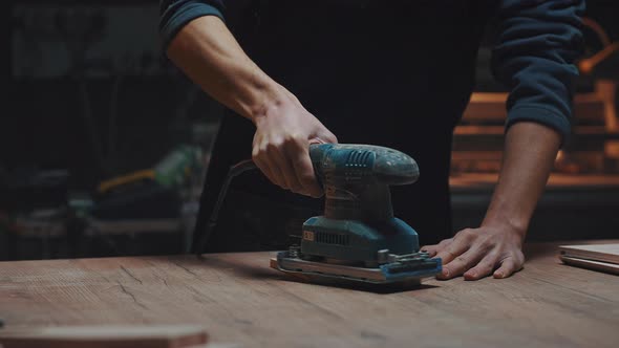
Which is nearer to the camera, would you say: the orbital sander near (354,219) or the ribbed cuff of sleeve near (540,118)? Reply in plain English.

the orbital sander

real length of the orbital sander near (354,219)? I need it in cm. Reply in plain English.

I'd guess 29 cm.

